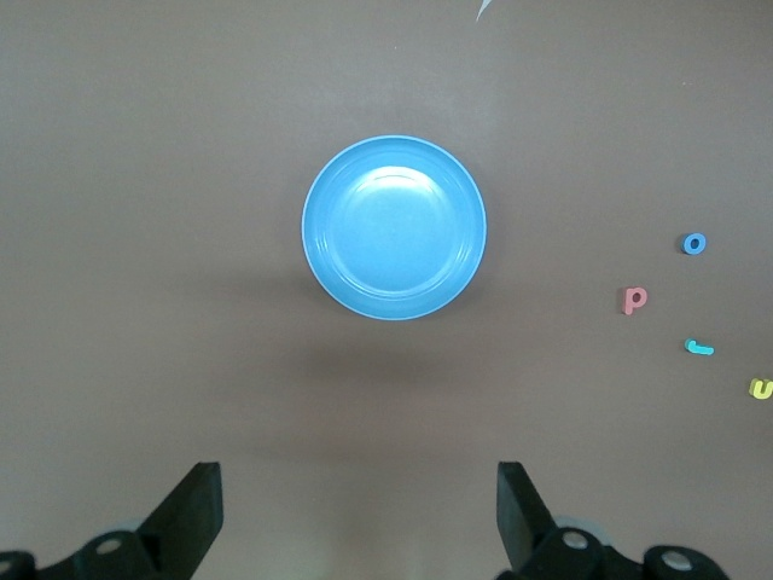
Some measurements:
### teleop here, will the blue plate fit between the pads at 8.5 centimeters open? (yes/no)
No

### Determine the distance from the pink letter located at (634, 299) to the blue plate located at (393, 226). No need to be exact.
30 centimeters

